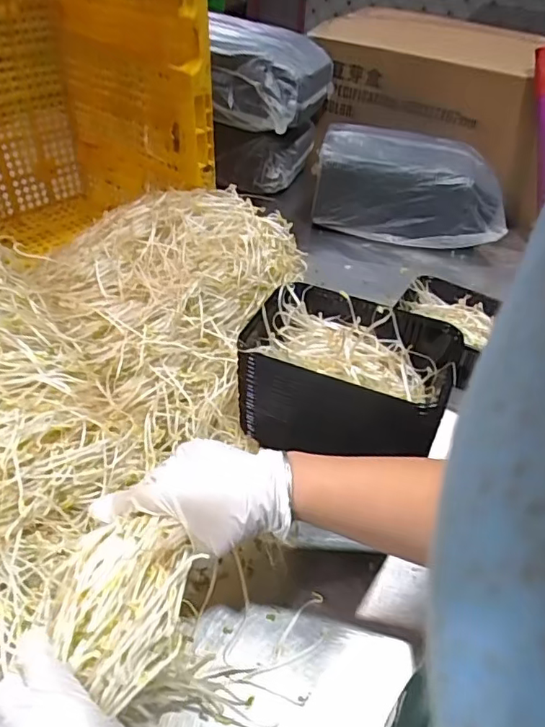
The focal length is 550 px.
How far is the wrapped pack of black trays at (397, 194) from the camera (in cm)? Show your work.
Opposite edges: (318, 175), (504, 205)
True size ≈ 32.5 cm
Size in the image = √((504 − 318)² + (205 − 175)²) = 188 px
Depth = focal length × true size / size in the image = 550 × 32.5 / 188 = 95.1 cm
